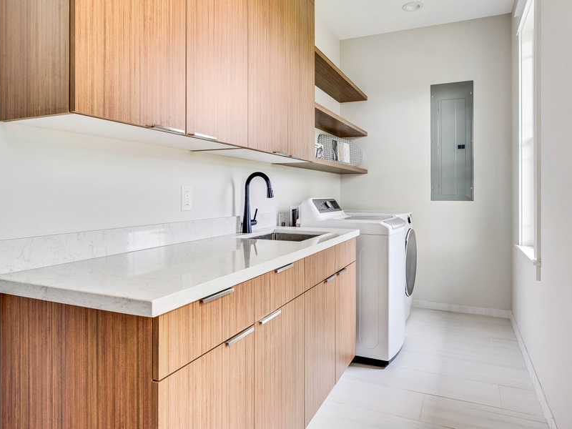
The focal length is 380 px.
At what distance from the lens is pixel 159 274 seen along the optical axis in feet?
3.57

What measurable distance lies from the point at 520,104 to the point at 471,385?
2.09 meters

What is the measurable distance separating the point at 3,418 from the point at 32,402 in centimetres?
16

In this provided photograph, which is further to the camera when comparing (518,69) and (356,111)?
(356,111)

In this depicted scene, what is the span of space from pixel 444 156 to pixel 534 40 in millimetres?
1501

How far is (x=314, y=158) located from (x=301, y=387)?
141cm

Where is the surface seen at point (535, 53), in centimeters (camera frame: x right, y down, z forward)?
(141, -91, 217)

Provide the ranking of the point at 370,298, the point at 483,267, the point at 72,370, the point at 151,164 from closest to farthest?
1. the point at 72,370
2. the point at 151,164
3. the point at 370,298
4. the point at 483,267

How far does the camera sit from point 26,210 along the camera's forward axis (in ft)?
3.79

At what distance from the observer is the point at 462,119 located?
362 centimetres

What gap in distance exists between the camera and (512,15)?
3.34 meters

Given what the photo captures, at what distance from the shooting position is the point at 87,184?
1.34m

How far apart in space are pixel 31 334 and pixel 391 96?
368cm

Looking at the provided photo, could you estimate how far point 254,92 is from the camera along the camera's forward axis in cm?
178

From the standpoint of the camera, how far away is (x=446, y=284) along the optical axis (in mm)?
3721

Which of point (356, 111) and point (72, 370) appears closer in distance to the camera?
point (72, 370)

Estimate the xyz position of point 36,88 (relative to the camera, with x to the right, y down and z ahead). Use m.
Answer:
(-0.66, -0.33, 1.00)

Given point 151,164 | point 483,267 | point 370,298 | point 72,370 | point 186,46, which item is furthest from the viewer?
point 483,267

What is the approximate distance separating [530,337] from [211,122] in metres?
2.38

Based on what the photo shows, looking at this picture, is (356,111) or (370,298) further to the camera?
(356,111)

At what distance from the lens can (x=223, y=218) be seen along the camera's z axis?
211 centimetres

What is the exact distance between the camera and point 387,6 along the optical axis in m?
3.27

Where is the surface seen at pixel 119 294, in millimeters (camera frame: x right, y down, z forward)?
(-381, 182, 870)
